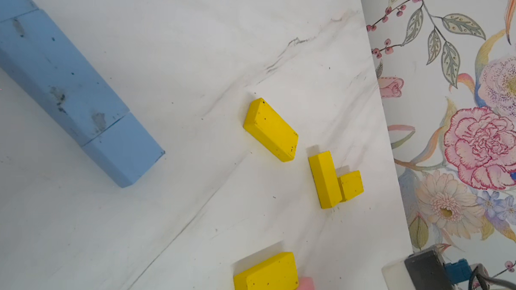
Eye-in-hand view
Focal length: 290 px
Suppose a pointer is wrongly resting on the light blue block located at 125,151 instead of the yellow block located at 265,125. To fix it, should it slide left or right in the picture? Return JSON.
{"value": "right"}
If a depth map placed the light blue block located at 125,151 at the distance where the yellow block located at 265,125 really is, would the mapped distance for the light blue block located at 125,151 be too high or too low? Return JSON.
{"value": "too high"}
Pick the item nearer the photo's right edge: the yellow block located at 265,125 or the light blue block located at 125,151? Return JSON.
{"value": "the yellow block"}
